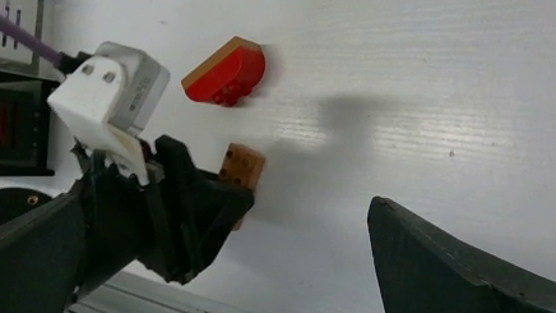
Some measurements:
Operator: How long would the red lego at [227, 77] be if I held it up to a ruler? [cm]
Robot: Maybe 6.3 centimetres.
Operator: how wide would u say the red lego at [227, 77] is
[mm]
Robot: That'd be about 40 millimetres.
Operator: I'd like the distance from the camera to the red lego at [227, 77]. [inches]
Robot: Roughly 14.9 inches.
